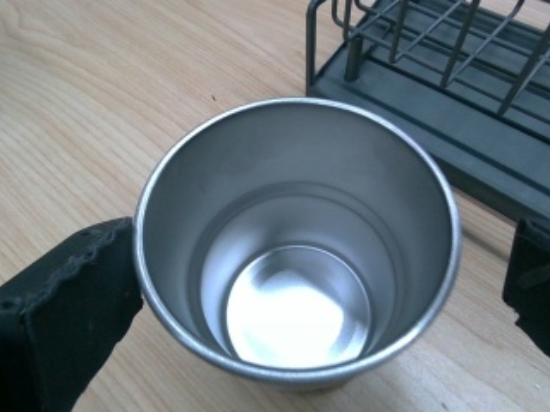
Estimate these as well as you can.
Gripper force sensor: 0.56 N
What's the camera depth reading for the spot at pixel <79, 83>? About 25.4 centimeters.
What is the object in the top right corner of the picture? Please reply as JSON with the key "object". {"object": "dark wire rack on a tray"}
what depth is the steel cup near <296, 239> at About 15.6 centimeters.
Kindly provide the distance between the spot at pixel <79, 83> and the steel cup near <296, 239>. About 19.5 centimeters.
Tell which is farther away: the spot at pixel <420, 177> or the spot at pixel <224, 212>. The spot at pixel <224, 212>.
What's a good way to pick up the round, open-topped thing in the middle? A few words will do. Grip its rim or sides gently
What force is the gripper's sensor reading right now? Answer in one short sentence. The gripper's force sensor reads 0.56 N.
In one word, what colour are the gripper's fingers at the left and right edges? Black
